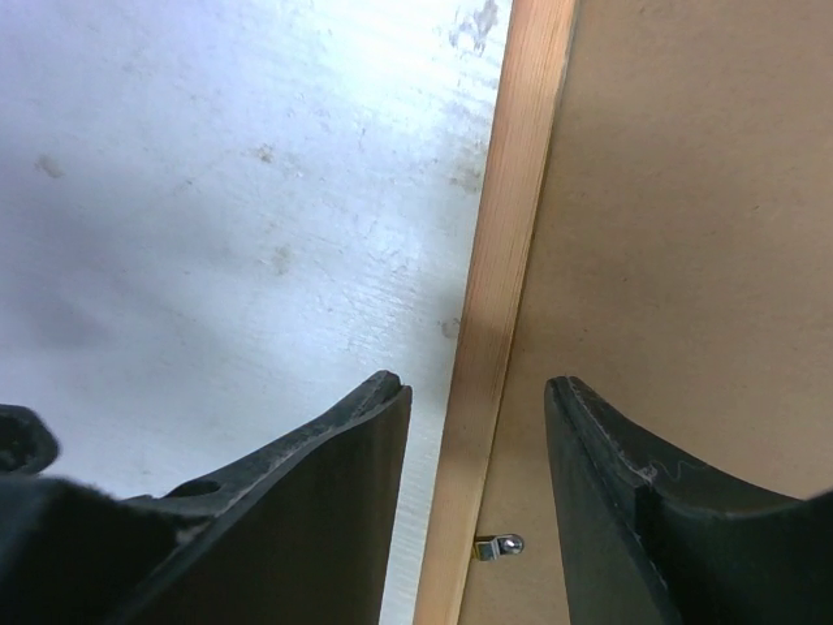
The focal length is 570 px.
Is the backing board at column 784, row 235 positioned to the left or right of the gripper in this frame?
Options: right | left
right
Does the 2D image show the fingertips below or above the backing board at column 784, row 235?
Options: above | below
below
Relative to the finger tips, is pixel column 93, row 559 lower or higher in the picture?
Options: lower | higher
lower
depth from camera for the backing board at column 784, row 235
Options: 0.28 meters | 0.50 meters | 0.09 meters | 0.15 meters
0.15 meters
